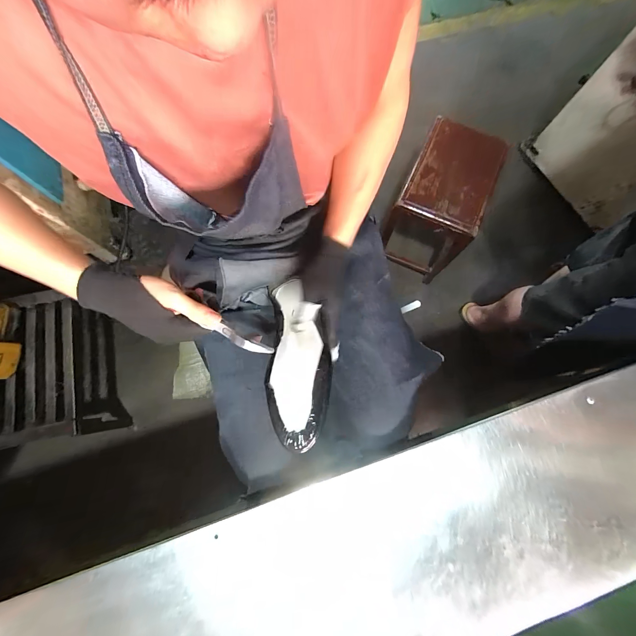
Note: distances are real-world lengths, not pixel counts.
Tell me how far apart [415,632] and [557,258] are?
4.260ft

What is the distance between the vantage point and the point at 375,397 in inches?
16.15

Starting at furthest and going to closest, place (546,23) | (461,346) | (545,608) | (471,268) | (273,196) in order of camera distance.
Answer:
1. (546,23)
2. (471,268)
3. (461,346)
4. (545,608)
5. (273,196)

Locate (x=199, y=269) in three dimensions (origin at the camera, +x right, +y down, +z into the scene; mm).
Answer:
(-194, -80, 473)

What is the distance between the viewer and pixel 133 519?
3.034 feet

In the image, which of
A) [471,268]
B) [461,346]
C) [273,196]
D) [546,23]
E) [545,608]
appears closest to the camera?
[273,196]

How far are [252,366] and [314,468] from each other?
16.6 cm

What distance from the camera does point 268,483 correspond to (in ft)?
1.291

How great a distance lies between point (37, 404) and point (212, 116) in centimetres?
104.0

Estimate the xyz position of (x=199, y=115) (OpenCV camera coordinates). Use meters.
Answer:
(-0.094, -0.161, 0.230)

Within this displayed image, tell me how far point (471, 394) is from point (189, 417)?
1064mm

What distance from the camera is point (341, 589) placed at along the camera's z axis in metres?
0.367

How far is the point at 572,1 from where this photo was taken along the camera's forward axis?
133.3 cm

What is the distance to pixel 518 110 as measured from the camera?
1.491m

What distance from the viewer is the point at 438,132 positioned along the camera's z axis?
874mm

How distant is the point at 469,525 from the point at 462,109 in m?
2.042

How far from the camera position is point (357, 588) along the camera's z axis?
36.5cm

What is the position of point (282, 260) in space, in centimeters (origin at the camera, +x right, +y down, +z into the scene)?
(-5.7, -9.1, 46.1)

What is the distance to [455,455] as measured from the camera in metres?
0.385

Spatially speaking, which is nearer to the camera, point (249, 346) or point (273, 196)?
point (273, 196)

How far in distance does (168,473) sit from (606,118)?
1953 millimetres

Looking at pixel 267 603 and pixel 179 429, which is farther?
pixel 179 429

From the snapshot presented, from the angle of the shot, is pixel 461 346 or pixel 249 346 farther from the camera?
pixel 461 346
